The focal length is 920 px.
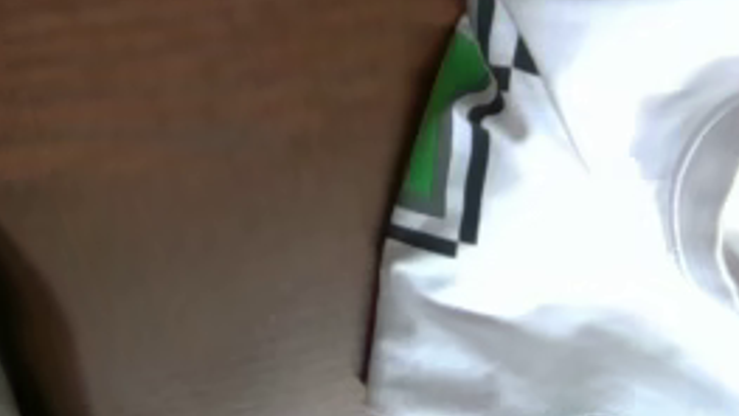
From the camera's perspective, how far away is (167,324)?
1.121 ft

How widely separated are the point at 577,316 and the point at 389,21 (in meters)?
0.123

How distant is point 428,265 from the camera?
1.067ft

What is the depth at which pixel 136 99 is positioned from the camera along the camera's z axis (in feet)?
1.082

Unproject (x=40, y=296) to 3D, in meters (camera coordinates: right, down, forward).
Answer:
(-0.125, 0.034, 0.334)

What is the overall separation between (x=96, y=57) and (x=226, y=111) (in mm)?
52

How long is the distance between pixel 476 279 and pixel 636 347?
0.187 feet

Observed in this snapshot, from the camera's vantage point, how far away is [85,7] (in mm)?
323

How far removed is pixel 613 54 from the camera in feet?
0.927

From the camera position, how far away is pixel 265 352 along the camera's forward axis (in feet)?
1.142

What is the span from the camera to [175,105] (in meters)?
0.332

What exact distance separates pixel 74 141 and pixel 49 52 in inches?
1.37

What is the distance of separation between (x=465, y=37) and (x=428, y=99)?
0.104ft

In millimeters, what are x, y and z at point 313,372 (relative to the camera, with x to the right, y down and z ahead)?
(-23, 62, 351)

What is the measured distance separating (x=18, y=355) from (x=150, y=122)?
0.336ft

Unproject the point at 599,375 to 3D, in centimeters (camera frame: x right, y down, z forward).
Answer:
(7.6, 5.6, 32.7)

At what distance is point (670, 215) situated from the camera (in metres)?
0.301

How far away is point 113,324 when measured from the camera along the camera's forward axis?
33.9 cm
